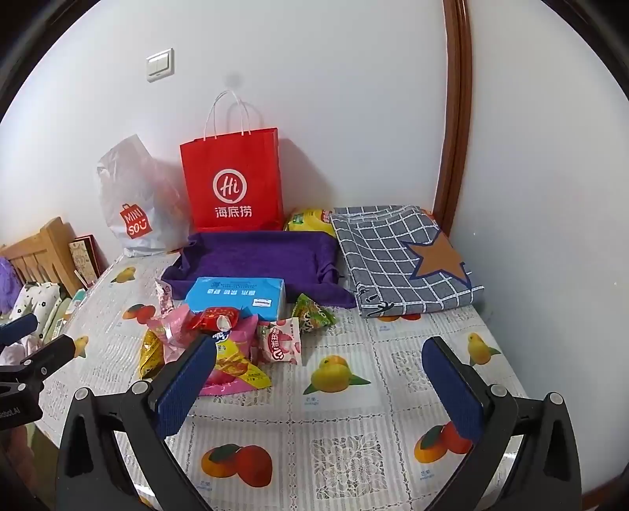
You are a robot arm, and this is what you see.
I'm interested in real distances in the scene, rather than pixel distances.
The segment joining the point at x=497, y=151 and the point at x=141, y=287 has a length of 87.0 cm.
The point at x=225, y=394 lies at a distance from the point at x=251, y=317 of about 11.1 cm.
From the camera's viewpoint, the farther of the point at x=310, y=181 and the point at x=141, y=287 is the point at x=310, y=181.
For the point at x=225, y=394 versus the point at x=236, y=168, the deeper object is the point at x=236, y=168.
The range from the camera to the point at x=497, y=151 is 39.9 cm.
The point at x=310, y=181 and the point at x=516, y=287 sit about 57.3 cm from each other.
